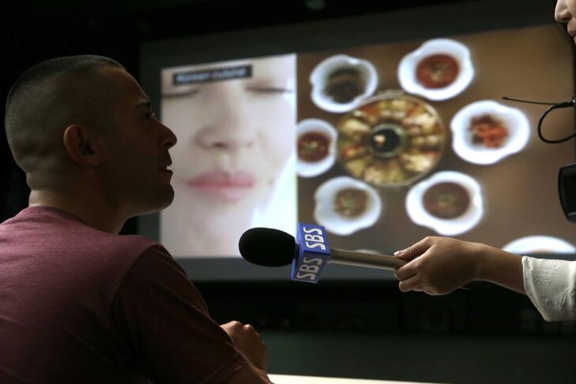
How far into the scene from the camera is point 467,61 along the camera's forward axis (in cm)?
430

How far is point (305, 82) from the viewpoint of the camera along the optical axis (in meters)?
4.65

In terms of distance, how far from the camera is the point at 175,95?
501 cm

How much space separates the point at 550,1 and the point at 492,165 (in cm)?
88

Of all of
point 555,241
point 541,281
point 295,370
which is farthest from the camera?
point 295,370

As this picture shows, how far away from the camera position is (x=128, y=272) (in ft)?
3.22

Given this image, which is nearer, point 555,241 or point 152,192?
point 152,192

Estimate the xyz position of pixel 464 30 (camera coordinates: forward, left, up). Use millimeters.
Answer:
(4333, -919, 843)

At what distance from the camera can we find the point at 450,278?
1.17 meters

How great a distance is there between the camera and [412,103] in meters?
4.40

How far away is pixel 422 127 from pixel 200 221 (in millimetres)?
1400

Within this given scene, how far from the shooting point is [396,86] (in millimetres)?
4445

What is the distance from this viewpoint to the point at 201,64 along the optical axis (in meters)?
4.97

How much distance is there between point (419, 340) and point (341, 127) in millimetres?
1218

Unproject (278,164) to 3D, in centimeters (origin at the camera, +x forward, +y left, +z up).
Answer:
(465, 5, 15)

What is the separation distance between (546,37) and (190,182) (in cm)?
213

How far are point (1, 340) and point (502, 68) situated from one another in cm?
363

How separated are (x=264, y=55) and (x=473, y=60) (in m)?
1.20

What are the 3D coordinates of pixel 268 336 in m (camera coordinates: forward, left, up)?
(4.87, 0.12, -0.84)

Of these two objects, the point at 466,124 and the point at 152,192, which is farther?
the point at 466,124

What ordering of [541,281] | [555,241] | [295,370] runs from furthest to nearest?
[295,370], [555,241], [541,281]

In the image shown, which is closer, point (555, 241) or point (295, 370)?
point (555, 241)

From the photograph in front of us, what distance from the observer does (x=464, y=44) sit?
433 cm
